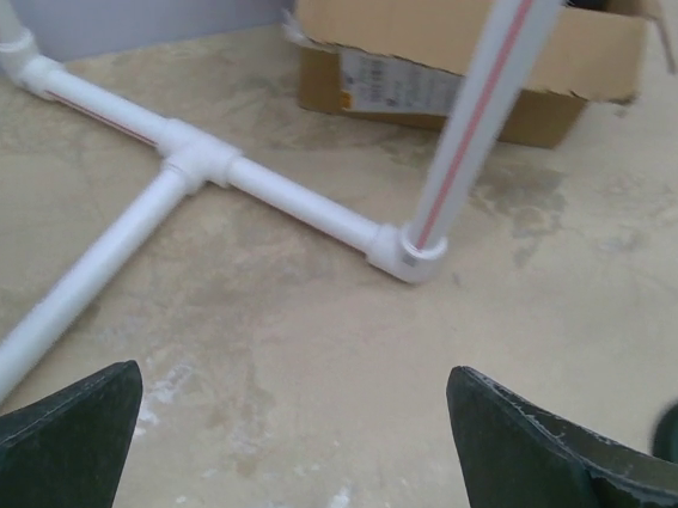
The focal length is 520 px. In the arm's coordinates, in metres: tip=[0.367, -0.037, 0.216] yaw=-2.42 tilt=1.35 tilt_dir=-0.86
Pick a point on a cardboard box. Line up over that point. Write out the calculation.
Cardboard box: at (398, 42)
Spot straight below the gripper: (292, 486)
Gap right in the picture ≈ 0.062 m
Gap up in the picture ≈ 0.256 m
Picture right, in the arm's axes = (cos(yaw), sin(yaw)) = (cos(-2.42), sin(-2.42)) = (-0.751, -0.661)
Picture up, in the arm's axes = (-sin(yaw), cos(yaw)) = (0.661, -0.751)
Move = gap right × picture right + gap up × picture up = 0.062 × (-0.751, -0.661) + 0.256 × (0.661, -0.751) = (0.123, -0.233) m
New position = tip + move = (0.367, -0.037) + (0.123, -0.233) = (0.490, -0.270) m
Distance to move = √(0.123² + (-0.233)²) = 0.263 m
Lined up before the move (within 0.02 m)? 0.263 ≥ 0.02, so no
